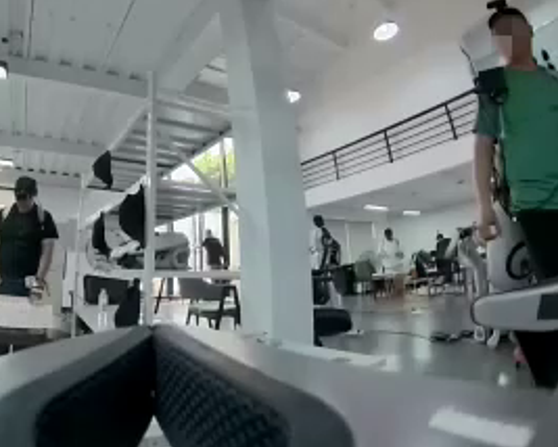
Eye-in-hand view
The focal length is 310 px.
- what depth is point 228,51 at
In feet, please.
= 5.5
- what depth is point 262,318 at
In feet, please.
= 4.6
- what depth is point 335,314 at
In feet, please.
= 6.4
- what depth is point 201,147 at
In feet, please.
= 7.1
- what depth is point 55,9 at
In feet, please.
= 5.3
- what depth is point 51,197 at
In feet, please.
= 14.8
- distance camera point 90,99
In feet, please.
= 9.7
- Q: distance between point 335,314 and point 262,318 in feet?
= 2.3
